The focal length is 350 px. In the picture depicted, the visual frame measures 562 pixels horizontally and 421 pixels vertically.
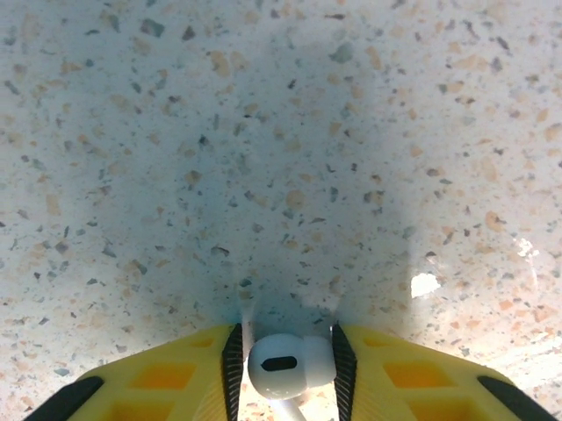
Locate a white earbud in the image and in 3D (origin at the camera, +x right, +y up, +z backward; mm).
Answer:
[281,363], at (0, -37, -84)

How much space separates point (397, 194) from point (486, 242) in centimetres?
2.5

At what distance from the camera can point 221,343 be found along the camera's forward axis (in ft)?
0.253

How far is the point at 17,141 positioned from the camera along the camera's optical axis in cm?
8.0

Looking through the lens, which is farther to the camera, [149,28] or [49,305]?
[49,305]

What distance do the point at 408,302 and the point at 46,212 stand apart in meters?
0.094

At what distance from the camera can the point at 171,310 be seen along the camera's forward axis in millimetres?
92

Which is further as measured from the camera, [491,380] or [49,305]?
[49,305]

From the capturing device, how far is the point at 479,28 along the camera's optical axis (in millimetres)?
69

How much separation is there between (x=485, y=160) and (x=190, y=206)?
69 millimetres

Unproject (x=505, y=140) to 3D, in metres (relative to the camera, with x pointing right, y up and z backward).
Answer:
(0.049, 0.016, -0.075)

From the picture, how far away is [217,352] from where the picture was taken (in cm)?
7.3

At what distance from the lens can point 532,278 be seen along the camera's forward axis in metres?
0.084

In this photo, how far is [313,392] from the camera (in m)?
0.098

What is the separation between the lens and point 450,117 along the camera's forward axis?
74 mm

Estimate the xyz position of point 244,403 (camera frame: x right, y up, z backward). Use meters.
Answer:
(-0.011, -0.056, -0.101)

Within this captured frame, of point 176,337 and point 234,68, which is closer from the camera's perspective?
point 234,68

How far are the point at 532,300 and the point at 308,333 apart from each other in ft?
0.189
